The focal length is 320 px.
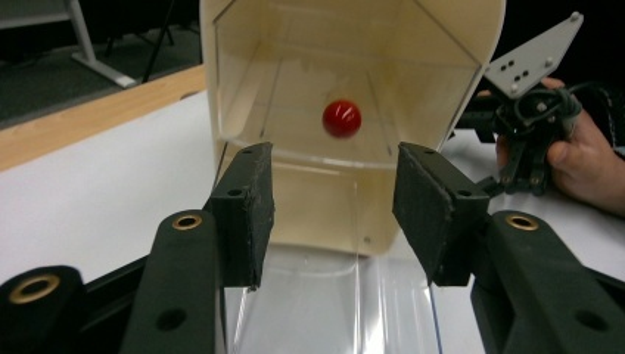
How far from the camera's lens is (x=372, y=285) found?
0.240m

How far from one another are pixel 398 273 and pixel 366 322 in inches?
2.03

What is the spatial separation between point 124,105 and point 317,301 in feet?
1.164

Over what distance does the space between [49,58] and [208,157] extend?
218.4 centimetres

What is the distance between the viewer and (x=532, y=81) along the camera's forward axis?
0.881 feet

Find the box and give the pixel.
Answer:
(243, 81)

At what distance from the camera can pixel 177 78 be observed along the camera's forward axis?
0.484 m

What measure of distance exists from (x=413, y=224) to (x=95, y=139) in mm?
343

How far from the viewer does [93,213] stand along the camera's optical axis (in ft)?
0.835

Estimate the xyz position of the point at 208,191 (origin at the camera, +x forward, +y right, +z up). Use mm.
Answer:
(291, -95, -12)

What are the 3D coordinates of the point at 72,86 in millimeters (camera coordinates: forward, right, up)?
(1648, -1246, 473)

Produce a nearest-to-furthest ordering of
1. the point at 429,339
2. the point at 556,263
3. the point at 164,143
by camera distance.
the point at 556,263, the point at 429,339, the point at 164,143

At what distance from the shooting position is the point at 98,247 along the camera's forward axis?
23.3 centimetres

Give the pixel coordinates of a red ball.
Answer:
(341, 117)

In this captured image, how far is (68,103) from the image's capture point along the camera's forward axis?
5.003 feet

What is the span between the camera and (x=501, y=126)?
0.322 meters

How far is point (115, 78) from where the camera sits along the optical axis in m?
1.741

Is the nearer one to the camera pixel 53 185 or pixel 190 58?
pixel 53 185

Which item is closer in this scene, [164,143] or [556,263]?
[556,263]
